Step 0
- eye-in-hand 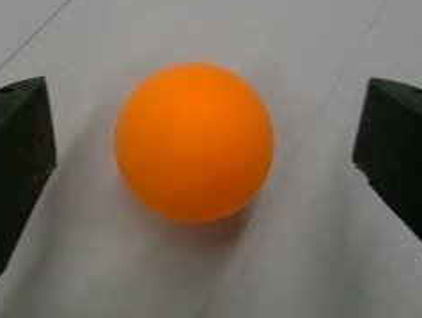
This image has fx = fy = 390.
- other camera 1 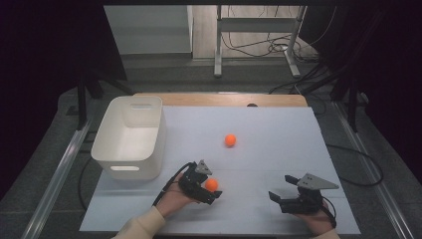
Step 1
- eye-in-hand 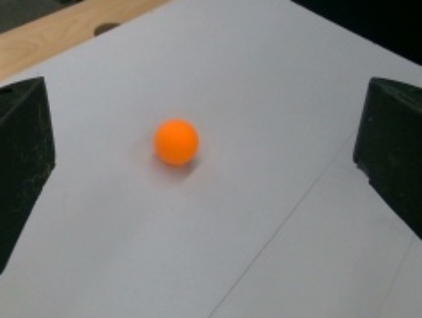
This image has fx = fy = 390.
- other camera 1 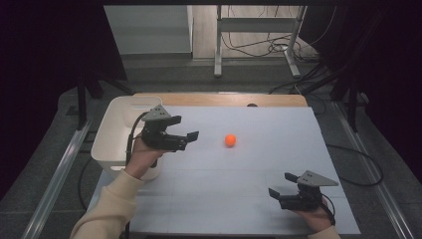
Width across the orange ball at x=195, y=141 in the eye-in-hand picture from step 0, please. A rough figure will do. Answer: 37 millimetres
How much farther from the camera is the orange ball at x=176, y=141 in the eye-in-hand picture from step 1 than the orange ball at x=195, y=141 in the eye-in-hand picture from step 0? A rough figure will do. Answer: 249 millimetres
